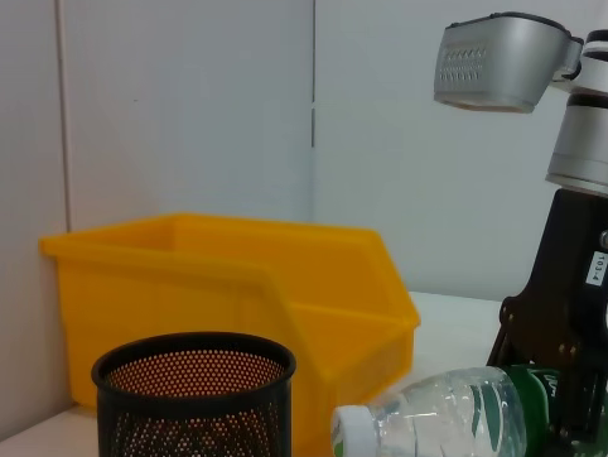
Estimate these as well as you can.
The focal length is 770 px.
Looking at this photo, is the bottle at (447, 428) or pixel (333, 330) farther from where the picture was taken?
pixel (333, 330)
